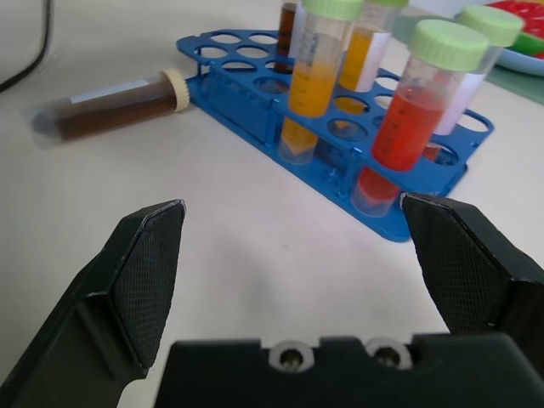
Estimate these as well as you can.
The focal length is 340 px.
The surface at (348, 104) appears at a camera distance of 10.3 in.
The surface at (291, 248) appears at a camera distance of 8.2 in.
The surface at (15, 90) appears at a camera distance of 11.0 in.
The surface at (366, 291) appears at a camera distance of 7.6 in.
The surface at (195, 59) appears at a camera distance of 10.8 in.
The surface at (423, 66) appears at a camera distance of 6.4 in.
